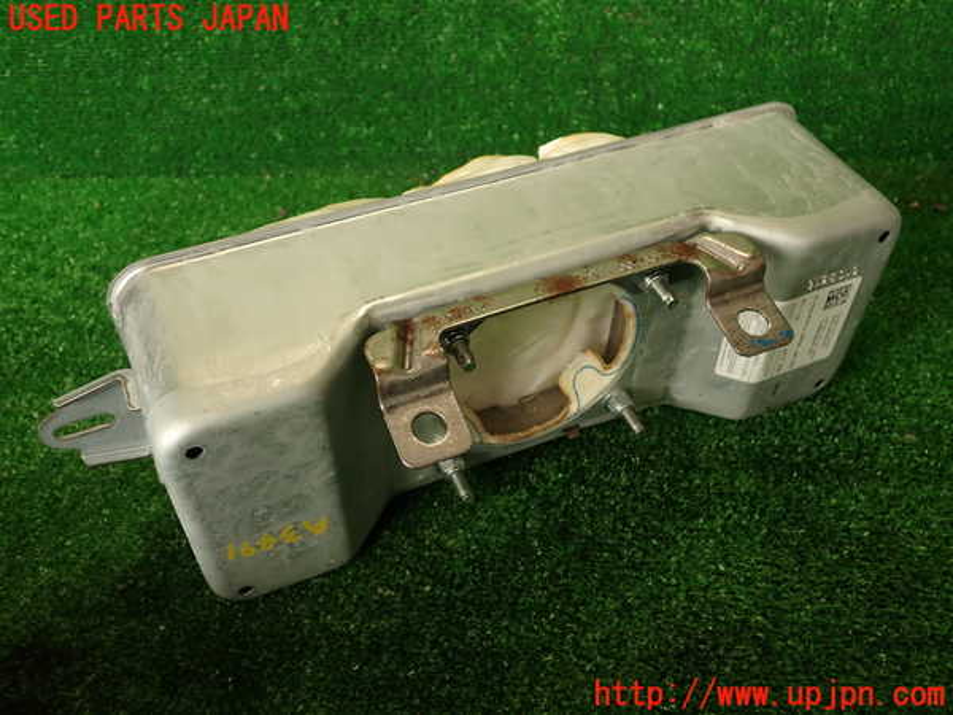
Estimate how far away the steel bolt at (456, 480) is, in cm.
42.0
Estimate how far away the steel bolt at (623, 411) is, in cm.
43.2
